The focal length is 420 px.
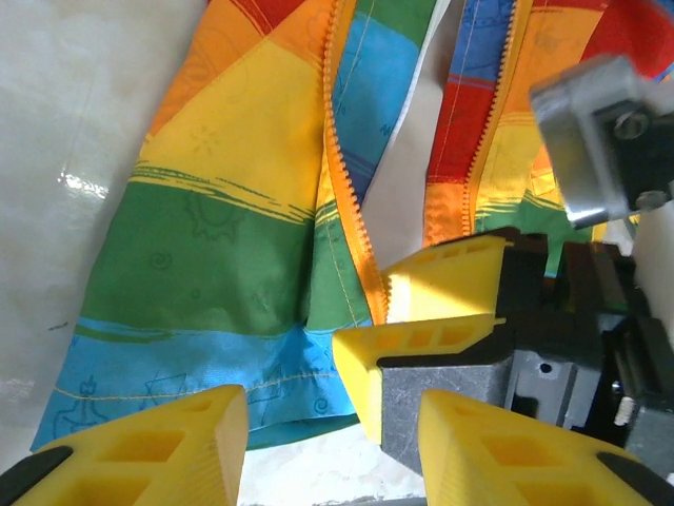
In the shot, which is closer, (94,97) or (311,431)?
(94,97)

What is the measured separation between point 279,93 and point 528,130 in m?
0.162

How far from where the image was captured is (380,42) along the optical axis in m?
0.174

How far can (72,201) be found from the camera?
143mm

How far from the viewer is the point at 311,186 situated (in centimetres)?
16.8

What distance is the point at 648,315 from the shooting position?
12.3cm

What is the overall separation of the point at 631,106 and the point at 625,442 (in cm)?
7.9

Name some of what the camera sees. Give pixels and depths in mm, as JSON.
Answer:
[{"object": "orange zipper", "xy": [342, 201], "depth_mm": 165}]

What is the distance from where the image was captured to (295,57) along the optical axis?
0.156 meters

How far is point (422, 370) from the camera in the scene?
0.116 m

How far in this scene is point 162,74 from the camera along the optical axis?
154 millimetres

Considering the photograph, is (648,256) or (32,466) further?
(648,256)

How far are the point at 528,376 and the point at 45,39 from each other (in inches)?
7.01

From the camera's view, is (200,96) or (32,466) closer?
(32,466)

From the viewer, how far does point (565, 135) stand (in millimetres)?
102

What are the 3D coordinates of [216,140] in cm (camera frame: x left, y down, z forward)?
(4.0, -4.1, 14.6)

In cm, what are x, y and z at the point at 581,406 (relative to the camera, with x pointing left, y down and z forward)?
(-6.5, 3.9, 10.6)

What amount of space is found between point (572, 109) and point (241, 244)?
4.41 inches
